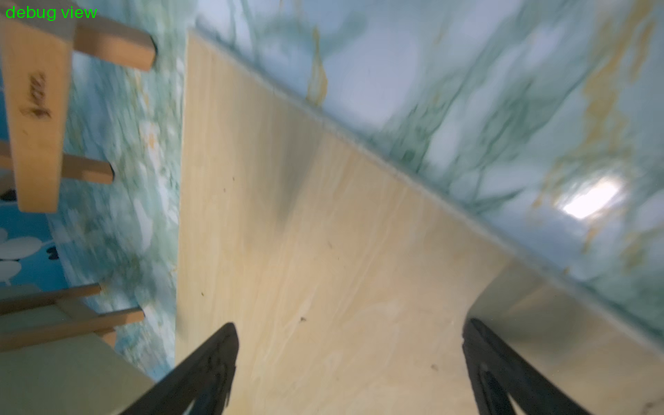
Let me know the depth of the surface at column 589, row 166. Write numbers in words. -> Seven centimetres.
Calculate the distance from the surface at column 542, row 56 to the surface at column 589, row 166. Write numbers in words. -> Three centimetres.
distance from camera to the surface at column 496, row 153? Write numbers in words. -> Eight centimetres.
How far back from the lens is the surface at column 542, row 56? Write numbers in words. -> Seven centimetres.
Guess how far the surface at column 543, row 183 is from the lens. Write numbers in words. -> Eight centimetres.
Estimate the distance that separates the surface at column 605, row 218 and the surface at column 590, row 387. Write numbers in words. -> Six centimetres.
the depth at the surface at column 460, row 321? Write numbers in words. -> Ten centimetres.
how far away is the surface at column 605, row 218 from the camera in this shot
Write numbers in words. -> Seven centimetres.
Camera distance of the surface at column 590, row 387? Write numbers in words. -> Nine centimetres.
